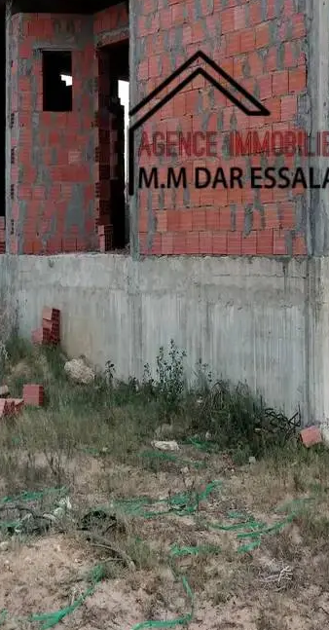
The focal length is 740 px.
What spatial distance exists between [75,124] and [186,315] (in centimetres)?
362

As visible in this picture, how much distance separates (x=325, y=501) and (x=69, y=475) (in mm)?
1579

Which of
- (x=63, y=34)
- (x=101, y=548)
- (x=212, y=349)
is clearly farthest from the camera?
(x=63, y=34)

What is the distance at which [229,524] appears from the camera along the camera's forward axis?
420 centimetres

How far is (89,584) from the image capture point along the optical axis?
355 centimetres

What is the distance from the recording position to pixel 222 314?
19.8ft

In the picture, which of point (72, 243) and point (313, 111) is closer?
point (313, 111)

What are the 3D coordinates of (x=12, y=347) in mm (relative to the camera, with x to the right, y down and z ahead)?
(-1647, 316, 8378)

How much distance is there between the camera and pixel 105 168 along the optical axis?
899 centimetres

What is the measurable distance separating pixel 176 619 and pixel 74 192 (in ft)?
21.0

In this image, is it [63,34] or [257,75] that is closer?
[257,75]

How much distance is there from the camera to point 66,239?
9058mm

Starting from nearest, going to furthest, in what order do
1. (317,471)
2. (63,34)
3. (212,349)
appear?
(317,471), (212,349), (63,34)

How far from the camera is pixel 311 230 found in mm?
5300

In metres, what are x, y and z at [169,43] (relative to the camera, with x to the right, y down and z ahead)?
(0.04, -2.42, 6.36)

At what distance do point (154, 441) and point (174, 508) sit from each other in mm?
1208

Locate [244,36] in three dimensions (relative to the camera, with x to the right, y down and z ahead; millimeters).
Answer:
(630, -2205, 5611)

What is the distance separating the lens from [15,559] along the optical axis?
3801 millimetres

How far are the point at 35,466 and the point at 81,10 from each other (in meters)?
6.02

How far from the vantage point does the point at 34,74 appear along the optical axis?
8.73 meters

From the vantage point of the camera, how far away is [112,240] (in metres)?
9.00

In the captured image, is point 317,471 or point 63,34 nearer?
point 317,471

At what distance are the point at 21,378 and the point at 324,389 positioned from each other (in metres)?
3.36
